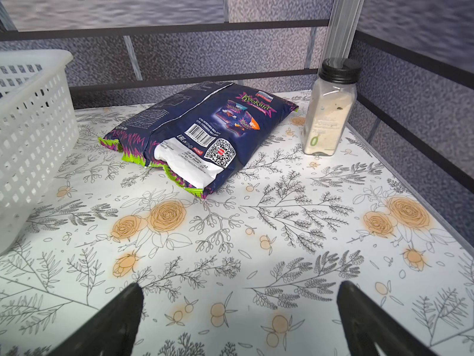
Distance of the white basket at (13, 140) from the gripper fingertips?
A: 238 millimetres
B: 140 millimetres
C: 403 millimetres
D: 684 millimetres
A

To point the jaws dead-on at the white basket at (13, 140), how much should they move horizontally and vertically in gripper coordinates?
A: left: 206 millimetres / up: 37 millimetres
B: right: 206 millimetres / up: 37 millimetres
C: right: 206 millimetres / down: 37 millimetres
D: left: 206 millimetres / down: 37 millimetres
A

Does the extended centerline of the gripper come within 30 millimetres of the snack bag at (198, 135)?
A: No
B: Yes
A

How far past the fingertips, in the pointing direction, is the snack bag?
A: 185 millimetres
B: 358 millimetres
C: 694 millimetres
A

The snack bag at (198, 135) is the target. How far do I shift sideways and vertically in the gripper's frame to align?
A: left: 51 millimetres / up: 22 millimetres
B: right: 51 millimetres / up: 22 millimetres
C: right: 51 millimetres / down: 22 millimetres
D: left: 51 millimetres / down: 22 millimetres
A

